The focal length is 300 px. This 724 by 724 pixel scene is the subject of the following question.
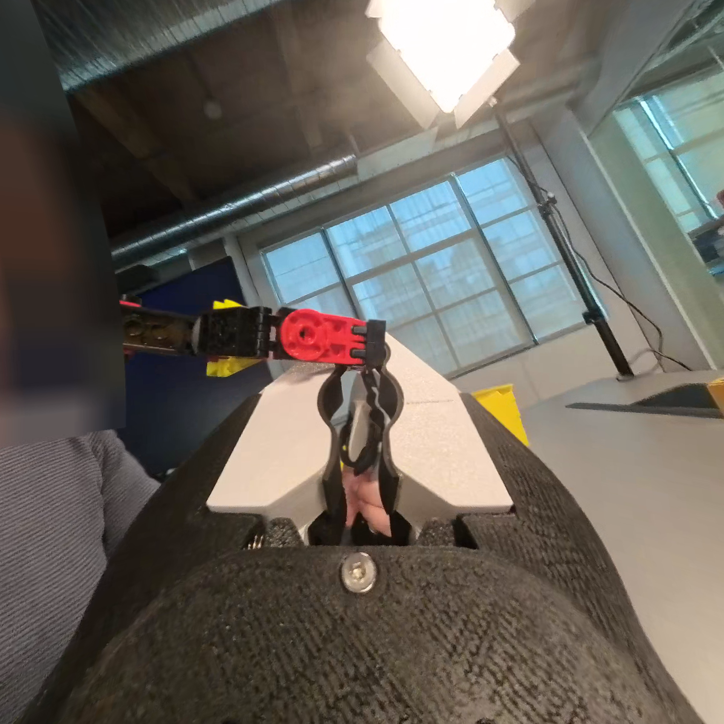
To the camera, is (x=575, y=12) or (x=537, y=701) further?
(x=575, y=12)

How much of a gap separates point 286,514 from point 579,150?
3.972 m

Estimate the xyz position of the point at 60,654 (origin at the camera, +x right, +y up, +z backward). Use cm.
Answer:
(-21.4, -20.8, -21.6)

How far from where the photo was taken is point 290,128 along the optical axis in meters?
2.646

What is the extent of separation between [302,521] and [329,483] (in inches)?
0.41

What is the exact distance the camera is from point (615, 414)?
0.474m

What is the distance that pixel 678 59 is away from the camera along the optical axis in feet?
10.114

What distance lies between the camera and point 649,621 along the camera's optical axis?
0.161m

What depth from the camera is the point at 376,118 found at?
7.837ft

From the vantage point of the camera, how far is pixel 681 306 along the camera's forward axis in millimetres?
2650

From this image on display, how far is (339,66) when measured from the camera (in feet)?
7.229

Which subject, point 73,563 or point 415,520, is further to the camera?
point 73,563

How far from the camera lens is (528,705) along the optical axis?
38mm

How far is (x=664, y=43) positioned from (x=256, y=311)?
12.056 ft

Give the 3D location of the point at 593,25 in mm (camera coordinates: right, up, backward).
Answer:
(1854, 2689, -2430)

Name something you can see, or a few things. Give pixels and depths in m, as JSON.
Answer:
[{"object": "lego model", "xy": [250, 339], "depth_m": 0.091}]

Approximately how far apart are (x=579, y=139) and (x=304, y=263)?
2830 mm
